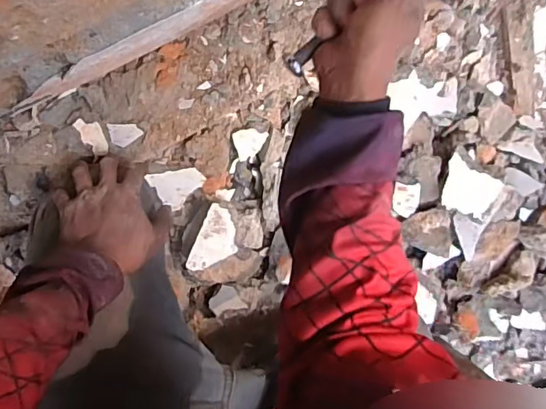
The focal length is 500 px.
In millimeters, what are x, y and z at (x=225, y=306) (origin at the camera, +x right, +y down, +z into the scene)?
(-78, 151, 764)

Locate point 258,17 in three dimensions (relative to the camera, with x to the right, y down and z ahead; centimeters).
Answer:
(-2.2, -24.5, 63.3)

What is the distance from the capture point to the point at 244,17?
24.53 inches

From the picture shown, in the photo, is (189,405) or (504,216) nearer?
(189,405)

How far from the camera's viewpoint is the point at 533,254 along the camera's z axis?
0.827 metres

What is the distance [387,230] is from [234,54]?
343 mm

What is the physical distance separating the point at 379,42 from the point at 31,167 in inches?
17.86

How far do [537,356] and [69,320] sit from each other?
833mm

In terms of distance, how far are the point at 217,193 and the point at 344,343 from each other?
37.0cm

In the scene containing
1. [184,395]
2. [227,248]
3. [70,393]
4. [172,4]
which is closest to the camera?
[172,4]

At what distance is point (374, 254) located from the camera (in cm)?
40.7

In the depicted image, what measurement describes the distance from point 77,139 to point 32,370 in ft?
0.988

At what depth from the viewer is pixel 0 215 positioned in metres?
0.596

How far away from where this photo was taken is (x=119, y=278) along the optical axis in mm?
480

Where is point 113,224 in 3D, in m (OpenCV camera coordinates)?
(-0.168, 0.020, 0.502)

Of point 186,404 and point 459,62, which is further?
point 459,62

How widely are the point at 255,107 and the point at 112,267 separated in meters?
0.318

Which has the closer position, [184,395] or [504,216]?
[184,395]

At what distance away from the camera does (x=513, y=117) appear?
0.778 meters

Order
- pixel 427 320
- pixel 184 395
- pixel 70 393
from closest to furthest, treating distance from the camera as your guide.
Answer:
1. pixel 70 393
2. pixel 184 395
3. pixel 427 320

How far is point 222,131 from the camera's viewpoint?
0.690 metres

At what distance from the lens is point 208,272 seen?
728 millimetres

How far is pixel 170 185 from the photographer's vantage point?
2.239 ft
